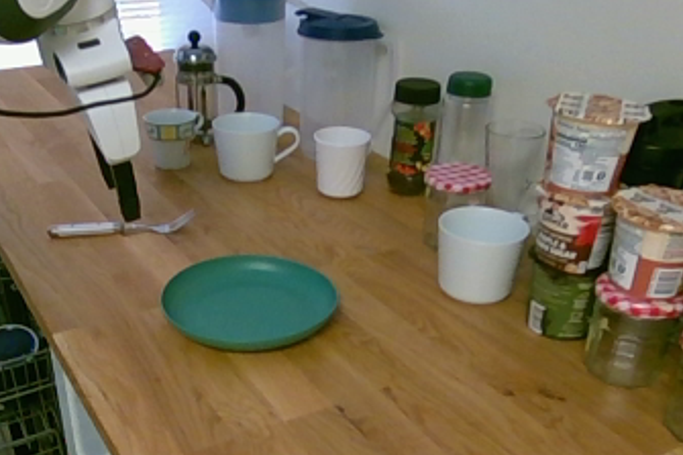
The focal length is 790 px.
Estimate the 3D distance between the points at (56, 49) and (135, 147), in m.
0.115
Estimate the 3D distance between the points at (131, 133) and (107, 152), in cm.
3.0
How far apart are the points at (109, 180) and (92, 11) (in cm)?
23.1
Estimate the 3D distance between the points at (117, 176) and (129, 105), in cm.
9.8
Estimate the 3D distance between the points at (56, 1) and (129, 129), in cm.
13.2
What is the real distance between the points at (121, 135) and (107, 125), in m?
0.017
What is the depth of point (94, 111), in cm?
75.1
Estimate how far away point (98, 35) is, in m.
0.757
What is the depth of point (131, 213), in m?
0.881
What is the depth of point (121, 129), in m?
0.766
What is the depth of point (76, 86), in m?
0.740
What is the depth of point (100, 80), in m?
0.743
